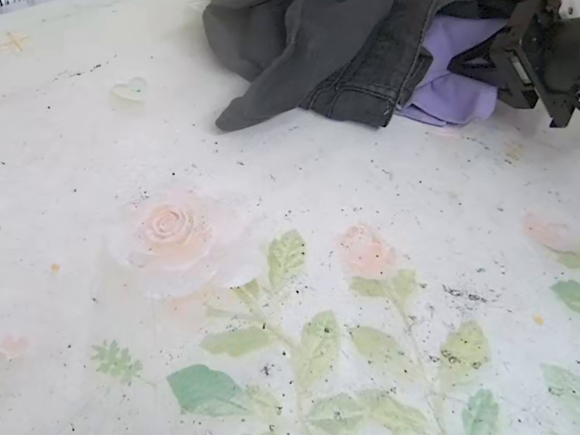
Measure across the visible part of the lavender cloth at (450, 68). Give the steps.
Actual size ≈ 10.2 cm
Endpoints: (445, 128), (455, 17)
Size in pixels = √((455 - 445)² + (128 - 17)²) = 111 px
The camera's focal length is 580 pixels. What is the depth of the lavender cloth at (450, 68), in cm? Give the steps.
Depth = focal length · actual size / size in pixels = 580 · 10.2 / 111 = 53.3 cm
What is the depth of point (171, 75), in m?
0.561
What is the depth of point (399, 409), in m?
0.364
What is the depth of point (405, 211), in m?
0.473
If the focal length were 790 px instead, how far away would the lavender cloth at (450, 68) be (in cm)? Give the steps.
Depth = focal length · actual size / size in pixels = 790 · 10.2 / 111 = 72.6 cm
